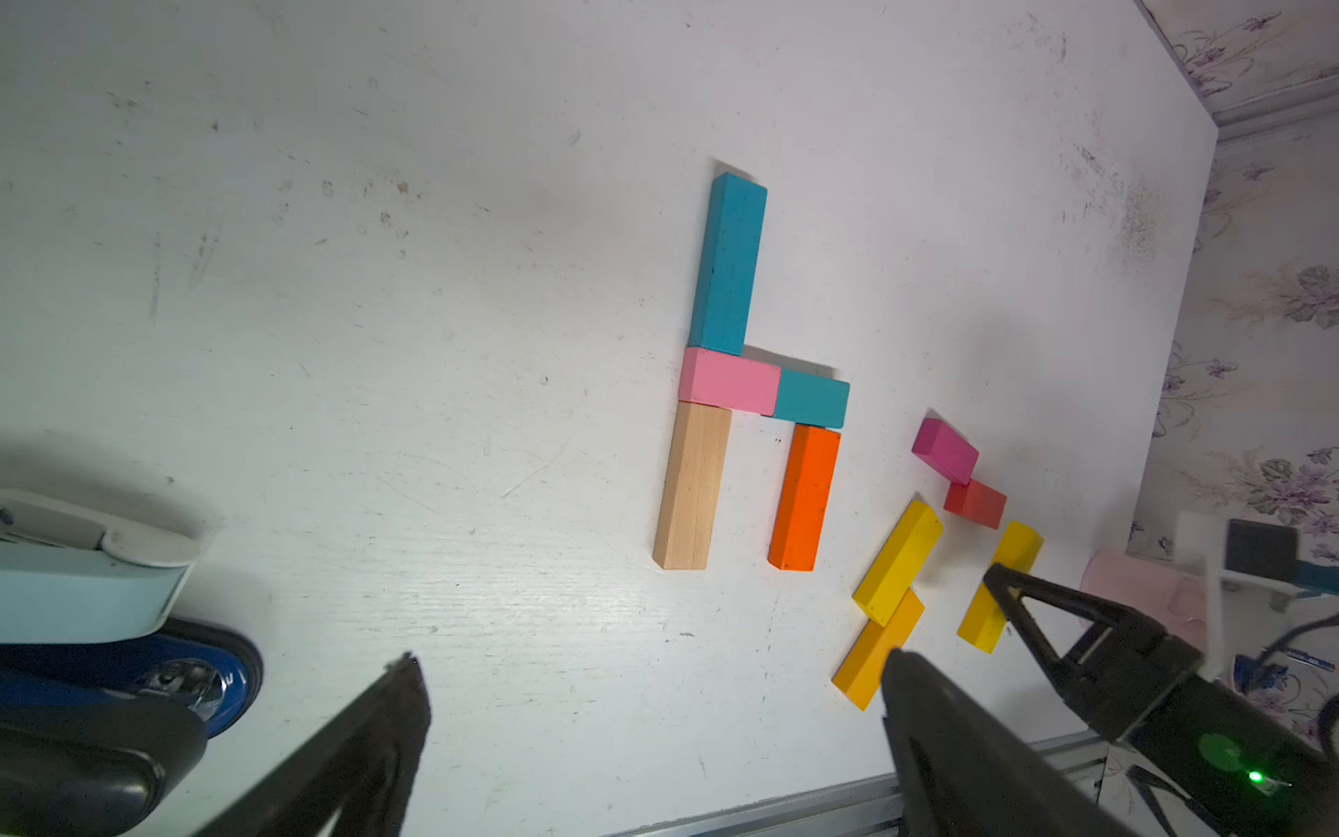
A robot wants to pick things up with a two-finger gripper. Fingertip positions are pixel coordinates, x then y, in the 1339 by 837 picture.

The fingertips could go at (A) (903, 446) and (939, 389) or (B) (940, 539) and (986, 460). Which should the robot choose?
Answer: B

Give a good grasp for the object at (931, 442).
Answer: [[938, 494], [969, 437]]

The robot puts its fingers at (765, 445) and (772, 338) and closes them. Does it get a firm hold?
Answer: Yes

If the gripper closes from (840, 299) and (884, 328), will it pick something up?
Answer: No

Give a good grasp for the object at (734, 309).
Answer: [[739, 451], [792, 333]]

